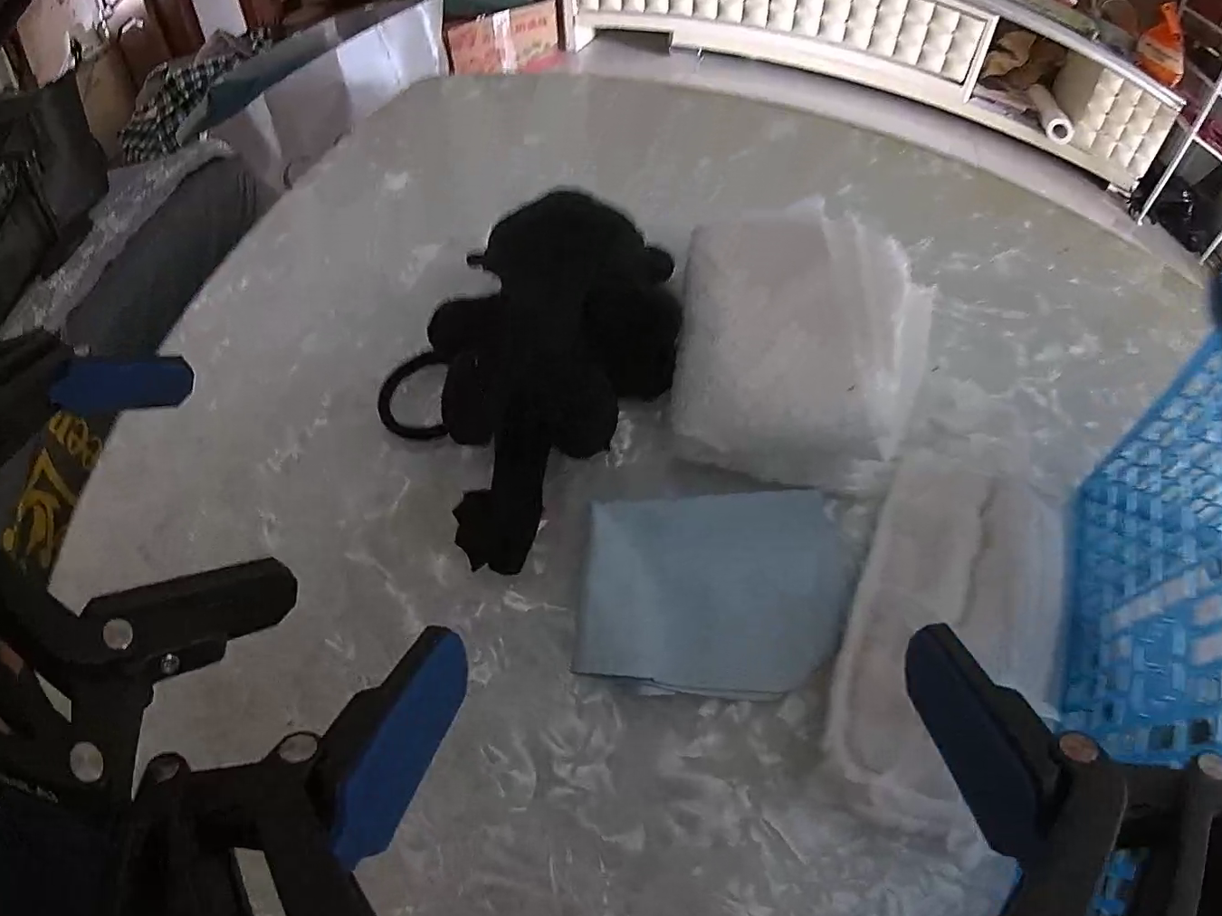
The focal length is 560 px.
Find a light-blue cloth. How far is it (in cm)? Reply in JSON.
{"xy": [716, 594], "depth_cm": 17.7}
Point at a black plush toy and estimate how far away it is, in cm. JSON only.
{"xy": [580, 329], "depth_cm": 18.8}
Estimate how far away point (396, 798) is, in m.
0.067
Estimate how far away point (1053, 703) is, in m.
0.156
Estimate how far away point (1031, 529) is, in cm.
18.5
